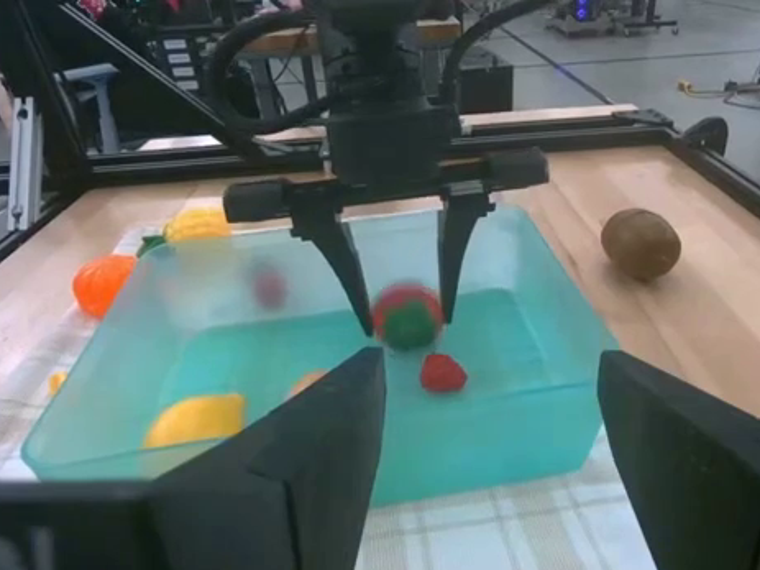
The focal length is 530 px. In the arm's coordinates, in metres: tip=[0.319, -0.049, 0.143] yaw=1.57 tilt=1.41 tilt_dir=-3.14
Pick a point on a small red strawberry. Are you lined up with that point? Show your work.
Small red strawberry: pixel (442, 376)
Where the gripper would land if it went straight down: below the image
Gap right in the image ≈ -0.018 m
Gap up in the image ≈ 0.157 m
Image right, in the arm's axes = (cos(yaw), sin(yaw)) = (cos(1.57), sin(1.57)) = (0.001, 1.000)
Image up, in the arm's axes = (-sin(yaw), cos(yaw)) = (-1.000, 0.001)
Move = gap right * image right + gap up * image up = -0.018 * (0.001, 1.000) + 0.157 * (-1.000, 0.001) = (-0.157, -0.018) m
Target = tip + move = (0.319, -0.049) + (-0.157, -0.018) = (0.162, -0.067) m
Distance to move = sqrt((-0.157)^2 + (-0.018)^2) = 0.158 m
Lined up (within 0.02 m)? 0.158 >= 0.02, so no
